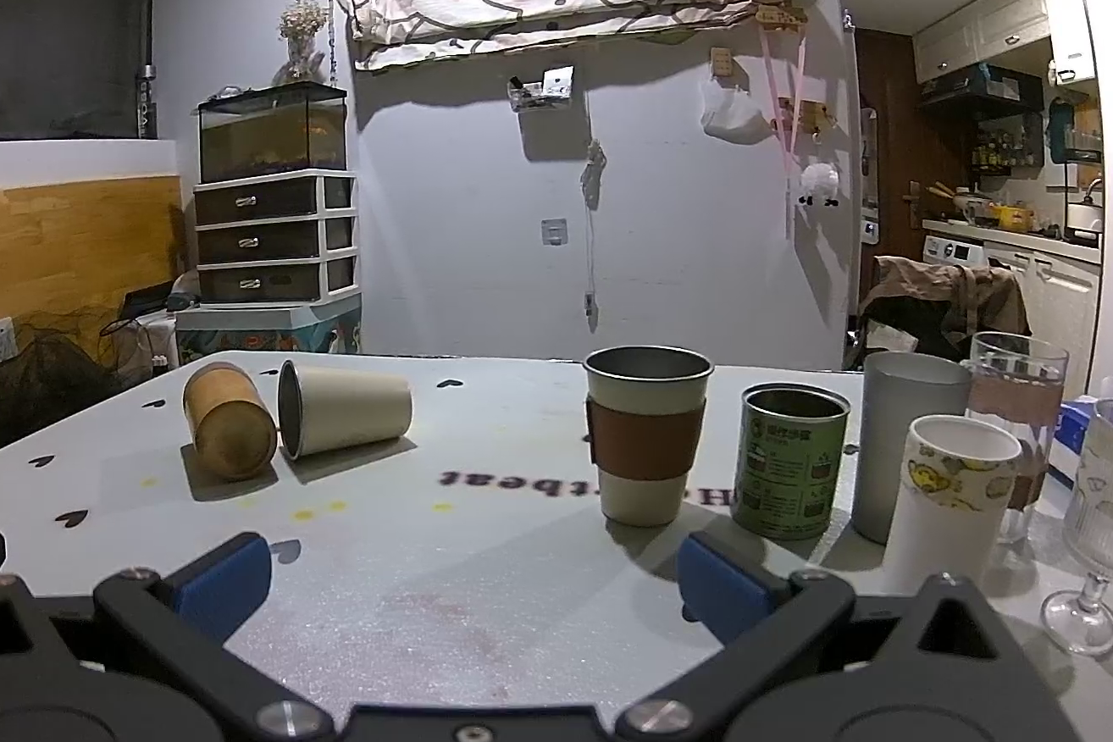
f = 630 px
### please estimate depth for the cream cup near [343, 418]
about 0.502 m

### Between the green tin and the white printed cup near [953, 501], which is at greater depth?
the green tin

### What's the distance to the sleeved cup near [645, 446] from the camera position?
about 0.367 m

### As seen in the photo, which lies farther from the camera: the wooden cup near [229, 429] or the grey tumbler?
the wooden cup

### Grasp planning: width of the sleeved cup near [645, 446]?
about 0.070 m

